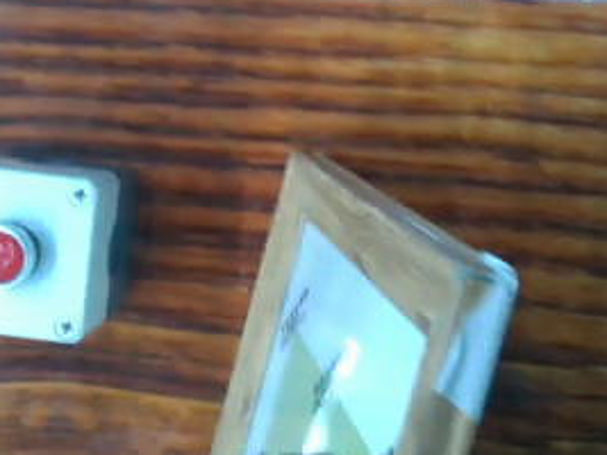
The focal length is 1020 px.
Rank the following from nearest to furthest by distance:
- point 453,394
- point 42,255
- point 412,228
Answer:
1. point 453,394
2. point 412,228
3. point 42,255

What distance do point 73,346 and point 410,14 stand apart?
246mm

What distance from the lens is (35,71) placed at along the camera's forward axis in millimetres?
527

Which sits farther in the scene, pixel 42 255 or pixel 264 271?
pixel 264 271

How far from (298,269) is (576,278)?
0.516 ft

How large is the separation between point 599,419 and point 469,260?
285 millimetres

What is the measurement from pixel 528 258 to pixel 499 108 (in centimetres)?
7.8

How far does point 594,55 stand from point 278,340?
213 millimetres

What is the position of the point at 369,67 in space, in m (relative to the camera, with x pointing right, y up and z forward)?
(0.033, 0.081, 0.517)

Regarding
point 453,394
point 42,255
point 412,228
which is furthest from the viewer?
point 42,255

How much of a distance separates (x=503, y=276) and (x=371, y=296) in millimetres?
84

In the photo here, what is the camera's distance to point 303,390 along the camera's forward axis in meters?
0.416

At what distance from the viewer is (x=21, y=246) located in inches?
17.46

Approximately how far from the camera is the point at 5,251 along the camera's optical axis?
44.3 cm

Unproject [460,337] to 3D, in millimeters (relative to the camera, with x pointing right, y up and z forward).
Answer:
(42, -30, 276)

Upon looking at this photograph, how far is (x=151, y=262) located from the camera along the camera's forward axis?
53.7cm

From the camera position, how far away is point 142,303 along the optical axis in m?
0.541

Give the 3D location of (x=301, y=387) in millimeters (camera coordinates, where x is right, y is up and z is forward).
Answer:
(-1, -65, 420)

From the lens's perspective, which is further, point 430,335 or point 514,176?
point 514,176

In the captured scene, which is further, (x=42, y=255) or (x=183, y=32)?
(x=183, y=32)

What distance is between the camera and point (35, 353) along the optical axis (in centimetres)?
54.8

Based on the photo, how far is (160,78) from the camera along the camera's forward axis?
52.4cm

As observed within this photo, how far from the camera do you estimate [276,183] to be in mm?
528
